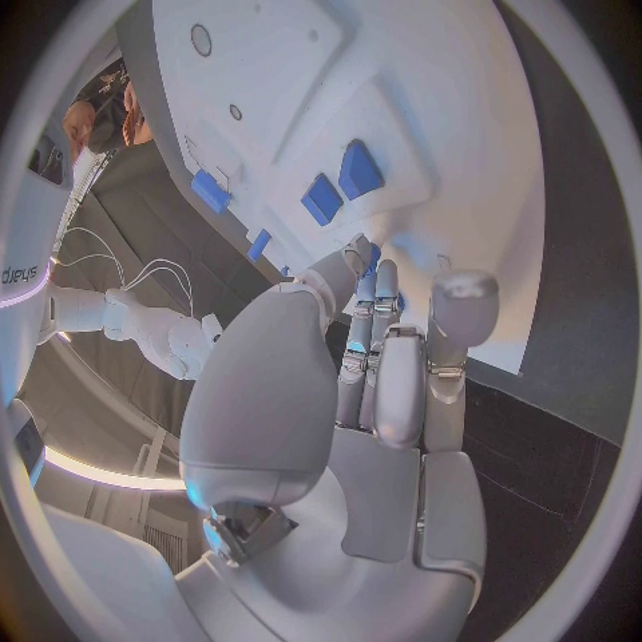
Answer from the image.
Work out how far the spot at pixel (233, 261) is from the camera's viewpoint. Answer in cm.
97.1 cm

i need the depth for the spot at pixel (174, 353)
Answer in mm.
294 mm

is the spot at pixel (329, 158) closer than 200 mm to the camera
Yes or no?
yes

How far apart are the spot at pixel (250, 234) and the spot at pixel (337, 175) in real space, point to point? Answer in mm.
264 mm

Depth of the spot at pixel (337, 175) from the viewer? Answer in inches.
3.8 in

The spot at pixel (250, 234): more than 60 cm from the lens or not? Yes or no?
no

